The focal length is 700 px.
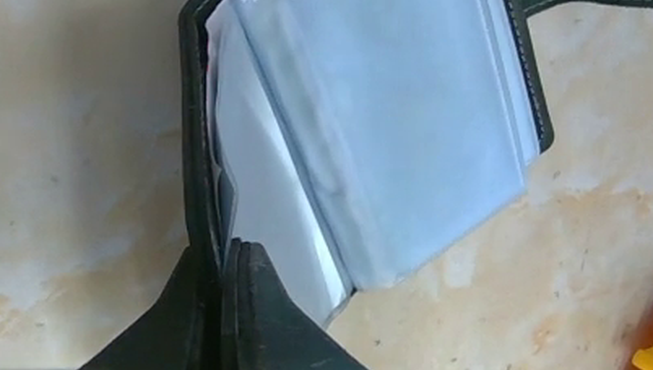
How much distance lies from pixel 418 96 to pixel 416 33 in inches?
0.64

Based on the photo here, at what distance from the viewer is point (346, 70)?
0.565 ft

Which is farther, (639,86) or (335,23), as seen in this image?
(639,86)

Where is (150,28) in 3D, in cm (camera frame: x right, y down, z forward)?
(-4.2, -3.7, 16.0)

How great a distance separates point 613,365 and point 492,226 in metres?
0.103

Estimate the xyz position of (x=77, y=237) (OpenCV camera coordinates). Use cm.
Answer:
(-6.1, 1.3, 16.5)

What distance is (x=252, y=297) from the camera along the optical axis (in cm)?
11.0

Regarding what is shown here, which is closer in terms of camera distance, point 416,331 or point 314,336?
point 314,336

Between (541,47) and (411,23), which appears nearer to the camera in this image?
(411,23)

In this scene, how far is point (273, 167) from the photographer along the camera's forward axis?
170 mm

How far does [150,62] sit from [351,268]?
7.6 centimetres

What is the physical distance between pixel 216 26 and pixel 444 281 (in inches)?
4.72

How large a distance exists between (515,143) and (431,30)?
4.6 centimetres

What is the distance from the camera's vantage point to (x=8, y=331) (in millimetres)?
162

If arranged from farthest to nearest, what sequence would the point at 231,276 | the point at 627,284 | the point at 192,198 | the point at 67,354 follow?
1. the point at 627,284
2. the point at 67,354
3. the point at 192,198
4. the point at 231,276

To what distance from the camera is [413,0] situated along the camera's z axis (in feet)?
0.584

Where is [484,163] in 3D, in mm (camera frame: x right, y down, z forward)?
(43, -6, 203)

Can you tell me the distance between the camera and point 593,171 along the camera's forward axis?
25.8cm

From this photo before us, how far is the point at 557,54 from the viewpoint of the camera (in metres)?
0.233

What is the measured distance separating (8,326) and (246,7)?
0.095m

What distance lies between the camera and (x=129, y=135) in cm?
16.4

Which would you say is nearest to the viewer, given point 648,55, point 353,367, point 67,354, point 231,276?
point 353,367

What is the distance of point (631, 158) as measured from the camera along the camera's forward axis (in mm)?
267
